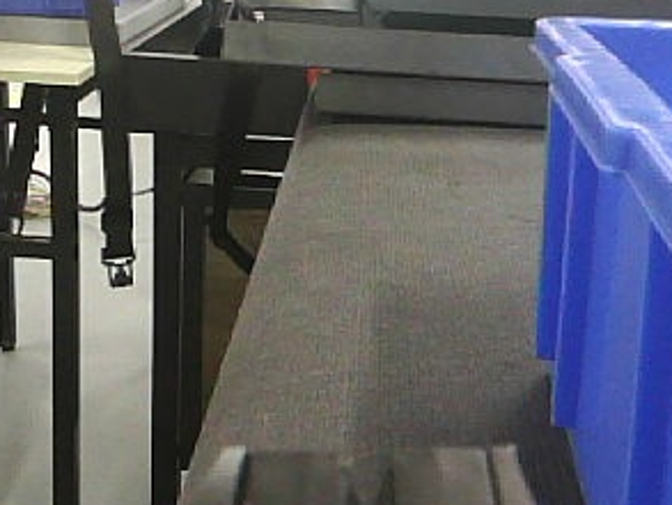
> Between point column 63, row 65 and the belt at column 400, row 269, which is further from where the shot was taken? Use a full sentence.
Comparing how far the belt at column 400, row 269 and point column 63, row 65 are from the camera, the farther is point column 63, row 65.
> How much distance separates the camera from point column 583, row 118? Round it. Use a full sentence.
The range from the camera to point column 583, row 118 is 35 cm.
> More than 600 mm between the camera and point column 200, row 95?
yes
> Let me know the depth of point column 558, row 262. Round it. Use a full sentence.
The distance from the camera to point column 558, row 262 is 52 cm.
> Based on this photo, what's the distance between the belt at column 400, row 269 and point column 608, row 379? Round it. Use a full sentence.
Between the belt at column 400, row 269 and point column 608, row 379, the distance is 29 cm.
